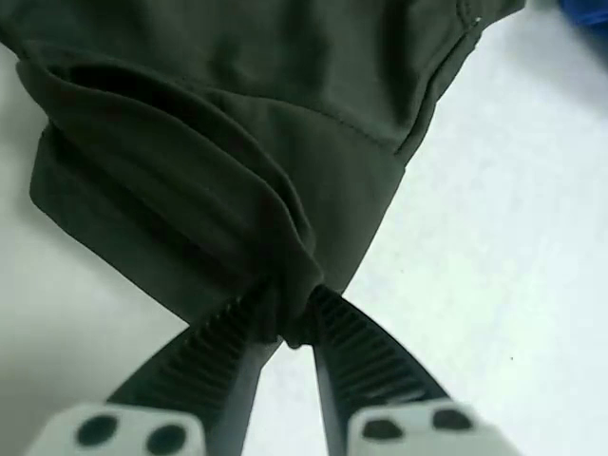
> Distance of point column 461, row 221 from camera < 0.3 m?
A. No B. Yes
B
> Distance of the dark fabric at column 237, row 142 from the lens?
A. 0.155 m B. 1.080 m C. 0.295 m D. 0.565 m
A
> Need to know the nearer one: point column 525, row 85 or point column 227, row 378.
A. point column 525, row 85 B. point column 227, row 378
B
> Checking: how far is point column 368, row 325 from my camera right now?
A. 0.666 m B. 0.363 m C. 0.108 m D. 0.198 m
C
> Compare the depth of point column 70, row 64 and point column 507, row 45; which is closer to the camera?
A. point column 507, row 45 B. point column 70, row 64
B
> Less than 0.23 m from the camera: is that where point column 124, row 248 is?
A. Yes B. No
A
